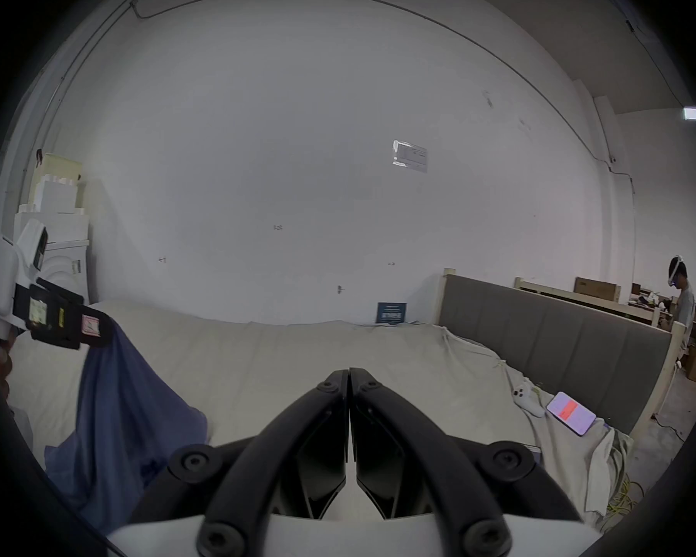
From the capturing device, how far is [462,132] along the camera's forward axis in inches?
45.48

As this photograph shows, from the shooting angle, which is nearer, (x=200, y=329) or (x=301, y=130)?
(x=200, y=329)

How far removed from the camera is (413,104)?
105.7cm

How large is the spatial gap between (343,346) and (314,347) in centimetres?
11.4

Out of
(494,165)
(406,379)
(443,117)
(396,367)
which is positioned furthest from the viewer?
(494,165)

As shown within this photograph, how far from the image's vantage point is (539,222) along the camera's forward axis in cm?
145.0

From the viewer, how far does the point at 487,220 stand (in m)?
1.29

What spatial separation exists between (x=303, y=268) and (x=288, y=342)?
1.284 feet

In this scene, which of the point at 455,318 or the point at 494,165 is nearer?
the point at 455,318

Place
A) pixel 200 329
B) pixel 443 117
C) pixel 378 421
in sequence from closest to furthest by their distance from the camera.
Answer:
pixel 378 421
pixel 200 329
pixel 443 117

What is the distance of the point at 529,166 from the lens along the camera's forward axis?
1345mm

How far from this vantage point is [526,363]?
55.7 cm

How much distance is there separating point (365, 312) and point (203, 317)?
0.87 m

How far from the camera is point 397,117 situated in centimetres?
105.4

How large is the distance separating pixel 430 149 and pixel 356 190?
0.56 meters

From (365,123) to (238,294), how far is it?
1.14m

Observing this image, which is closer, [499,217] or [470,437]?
[470,437]

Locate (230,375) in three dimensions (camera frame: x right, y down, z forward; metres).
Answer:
(-0.338, 0.276, 0.535)

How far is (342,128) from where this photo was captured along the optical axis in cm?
100.1

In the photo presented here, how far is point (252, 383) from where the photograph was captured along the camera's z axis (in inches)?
20.46

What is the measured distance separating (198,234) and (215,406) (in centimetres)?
85.6

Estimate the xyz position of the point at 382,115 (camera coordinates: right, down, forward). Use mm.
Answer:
(196, -944, 1033)

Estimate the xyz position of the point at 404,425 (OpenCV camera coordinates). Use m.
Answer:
(0.018, 0.047, 0.059)
